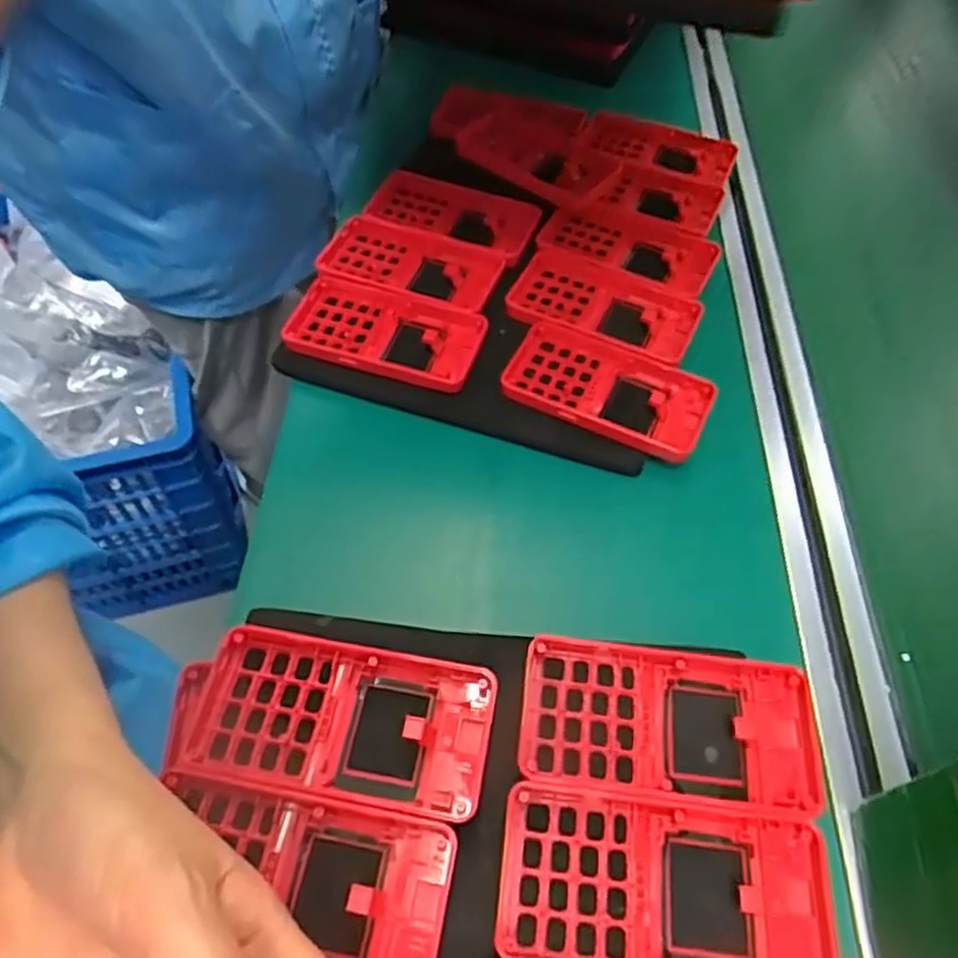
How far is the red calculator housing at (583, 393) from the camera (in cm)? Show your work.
Edge pixels: (516, 351), (703, 429)
Physical size ≈ 12.6 cm
Size in the image = √((703 − 516)² + (429 − 351)²) = 203 px
Focal length ≈ 710 px
Distance from the camera = focal length × physical size / size in the image = 710 × 12.6 / 203 = 44.1 cm
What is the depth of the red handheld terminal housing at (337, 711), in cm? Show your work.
Edge pixels: (200, 690), (487, 749)
Physical size ≈ 12.3 cm
Size in the image = √((487 − 200)² + (749 − 690)²) = 293 px
Distance from the camera = focal length × physical size / size in the image = 710 × 12.3 / 293 = 29.8 cm
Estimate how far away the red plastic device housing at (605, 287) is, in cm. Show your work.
Edge pixels: (519, 275), (694, 334)
Physical size ≈ 12.5 cm
Size in the image = √((694 − 519)² + (334 − 275)²) = 185 px
Distance from the camera = focal length × physical size / size in the image = 710 × 12.5 / 185 = 48.0 cm
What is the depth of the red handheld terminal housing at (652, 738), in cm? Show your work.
Edge pixels: (523, 703), (817, 744)
Physical size ≈ 12.6 cm
Size in the image = √((817 − 523)² + (744 − 703)²) = 297 px
Distance from the camera = focal length × physical size / size in the image = 710 × 12.6 / 297 = 30.1 cm
